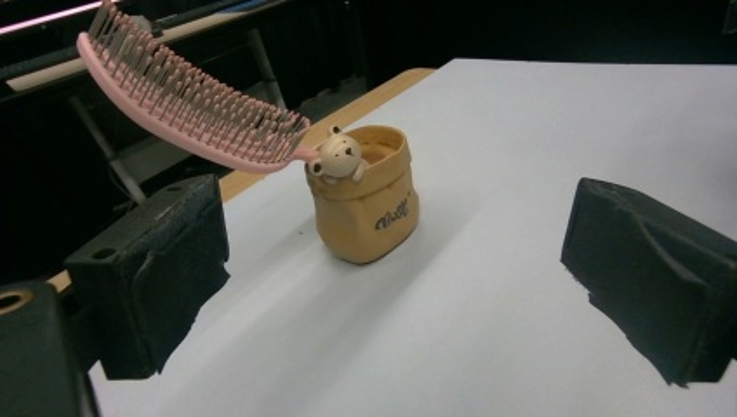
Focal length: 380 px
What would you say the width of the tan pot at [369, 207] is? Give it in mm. 74 mm
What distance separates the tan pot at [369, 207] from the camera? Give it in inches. 10.3 in
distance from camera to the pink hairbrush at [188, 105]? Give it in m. 0.194 m
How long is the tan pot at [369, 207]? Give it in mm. 106 mm
